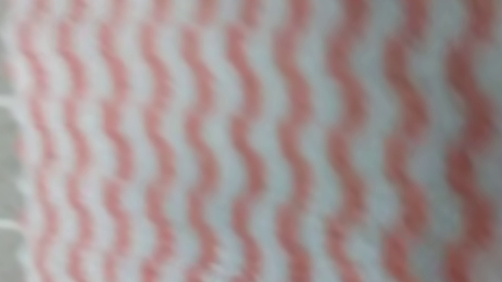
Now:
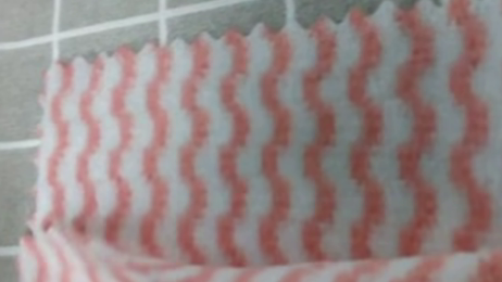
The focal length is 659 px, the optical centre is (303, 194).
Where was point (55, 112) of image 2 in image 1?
out of view
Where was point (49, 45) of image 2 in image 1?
out of view
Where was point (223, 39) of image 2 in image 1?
out of view
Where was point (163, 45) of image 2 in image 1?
out of view
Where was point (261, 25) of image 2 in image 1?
out of view
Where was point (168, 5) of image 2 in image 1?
out of view
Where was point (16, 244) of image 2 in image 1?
out of view
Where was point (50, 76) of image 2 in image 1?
out of view
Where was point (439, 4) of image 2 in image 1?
out of view
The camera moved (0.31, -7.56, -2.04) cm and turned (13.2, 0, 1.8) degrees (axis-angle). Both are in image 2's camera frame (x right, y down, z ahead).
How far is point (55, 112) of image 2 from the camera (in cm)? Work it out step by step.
Same point in image 1: out of view, so can't triangulate
Estimated depth ≈ 23.7 cm
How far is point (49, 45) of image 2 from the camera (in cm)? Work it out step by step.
Same point in image 1: out of view, so can't triangulate
Estimated depth ≈ 24.5 cm
